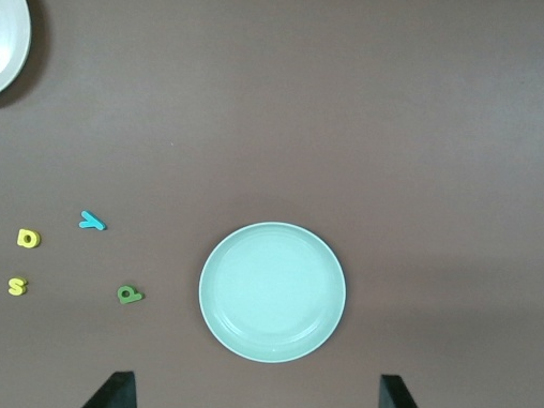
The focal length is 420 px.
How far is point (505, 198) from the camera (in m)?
0.569
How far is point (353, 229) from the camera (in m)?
0.574
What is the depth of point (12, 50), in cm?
52.2
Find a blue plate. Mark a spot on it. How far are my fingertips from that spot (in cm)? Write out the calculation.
Where the fingertips would meet: pixel (261, 383), depth ≈ 16.4 cm
Blue plate: pixel (272, 282), depth ≈ 58.0 cm
Forward = object depth − fingertip depth = 58.0 − 16.4 = 41.6 cm
Right of the fingertips ≈ -1.2 cm
Down from the fingertips ≈ 0.9 cm
Distance = √(forward² + right² + down²) = √(41.6² + (-1.2)² + 0.9²) = 41.6 cm
